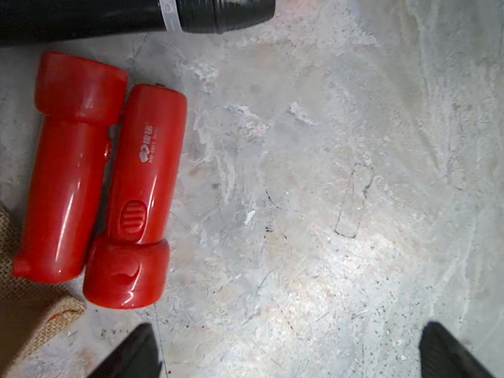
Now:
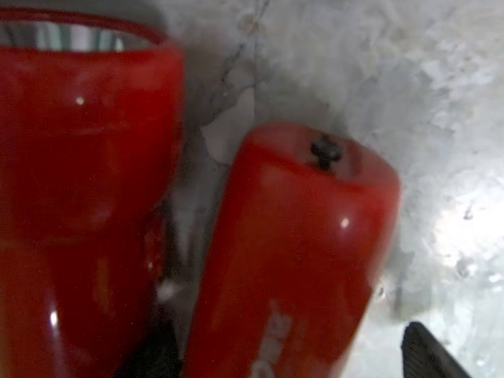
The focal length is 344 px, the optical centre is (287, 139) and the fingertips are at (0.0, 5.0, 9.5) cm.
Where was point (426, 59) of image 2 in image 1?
[195, 69]
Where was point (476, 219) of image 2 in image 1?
[224, 124]
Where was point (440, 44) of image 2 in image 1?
[199, 64]
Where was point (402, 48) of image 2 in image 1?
[187, 66]
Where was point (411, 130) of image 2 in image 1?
[196, 94]
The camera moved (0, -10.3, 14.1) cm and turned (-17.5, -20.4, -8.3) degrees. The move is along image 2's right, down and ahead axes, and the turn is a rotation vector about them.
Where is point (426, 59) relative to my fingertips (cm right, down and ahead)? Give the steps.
Match in image 1: (195, 69)
Lens distortion: small, but non-square pixels can throw off triangulation
Depth by eye ≈ 8.0 cm
Right of the camera = (x - centre x) × depth / focal length = (426 - 287) × 8.0 / 344 = 3.2 cm
Down from the camera = (y - centre y) × depth / focal length = (59 - 139) × 8.0 / 344 = -1.9 cm
Offset = (right, down, depth) - fingertips = (3.2, -1.9, 8.0) - (0.0, 5.0, 9.5) = (3.2, -6.9, -1.5) cm
Between the fingers? no
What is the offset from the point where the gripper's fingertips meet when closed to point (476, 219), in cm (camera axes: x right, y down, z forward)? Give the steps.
Match in image 1: (224, 124)
Lens distortion: small
With the camera's turn undone = (224, 124) rotated by (17.5, 20.4, 8.3) degrees = (359, 13)
Parallax in y = 13 - 219 = -206 px
Pixels from centre = 13 - 139 = -126 px
Depth = (focal length × move down - pixels from centre × move ahead) / parallax = (344 × (-10.3) - (-126) × 14.1) / (-206) = (-3543.2 - (-1776.6)) / (-206) = -1766.6 / (-206) = 8.6 cm
Right of the camera = (x - centre x) × depth / focal length = (476 - 287) × 8.6 / 344 = 4.7 cm
Down from the camera = (y - centre y) × depth / focal length = (219 - 139) × 8.6 / 344 = 2.0 cm
Offset = (right, down, depth) - fingertips = (4.7, 2.0, 8.6) - (0.0, 5.0, 9.5) = (4.7, -3.0, -0.9) cm
Between the fingers? no
